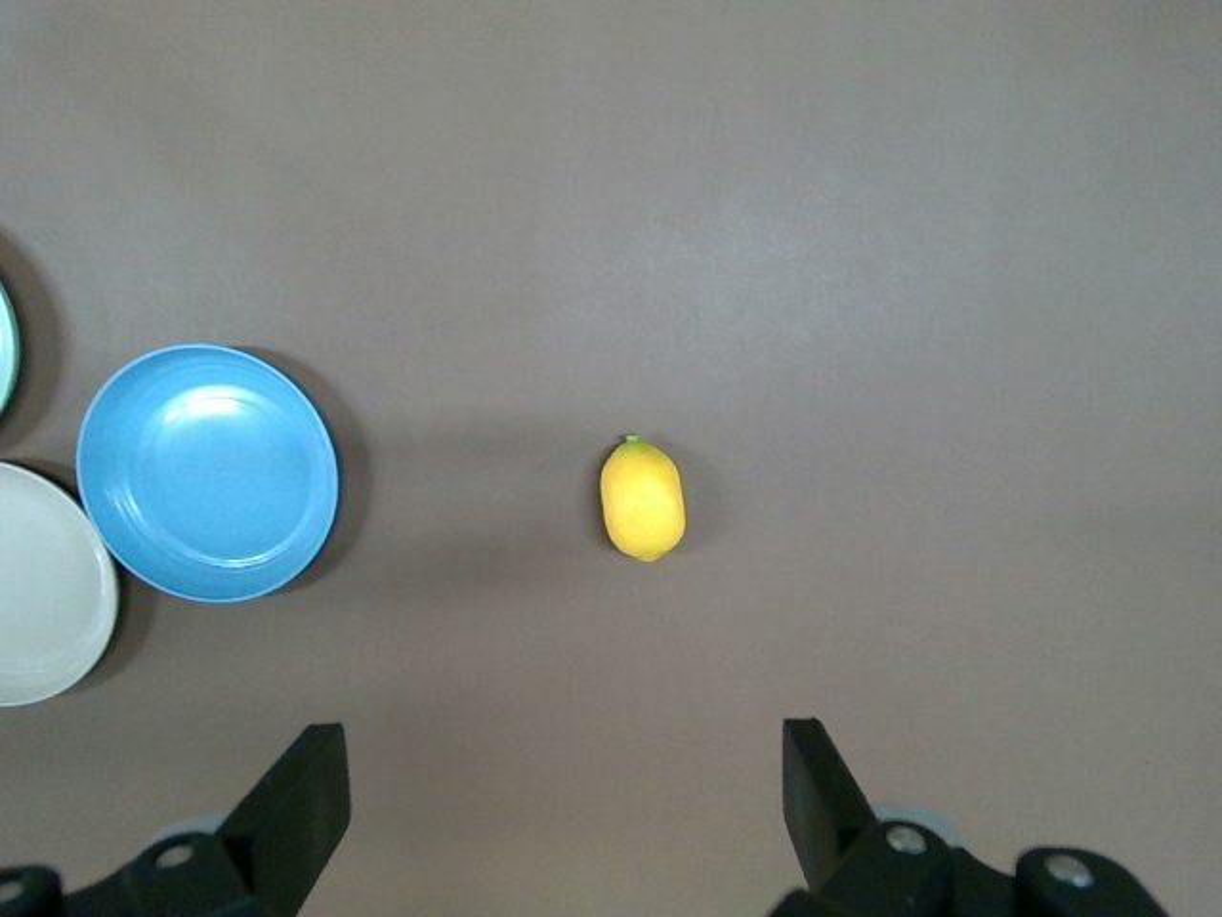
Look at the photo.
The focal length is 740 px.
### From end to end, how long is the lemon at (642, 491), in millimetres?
Looks like 92 millimetres.

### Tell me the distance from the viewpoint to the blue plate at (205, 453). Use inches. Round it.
Roughly 22 inches.

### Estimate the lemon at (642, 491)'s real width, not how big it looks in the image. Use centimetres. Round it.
Roughly 6 centimetres.

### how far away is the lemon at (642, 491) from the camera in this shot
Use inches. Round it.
Its depth is about 20 inches.

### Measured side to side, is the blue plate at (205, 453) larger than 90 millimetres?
yes

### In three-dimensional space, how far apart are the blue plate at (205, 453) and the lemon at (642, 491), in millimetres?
I get 343 millimetres.

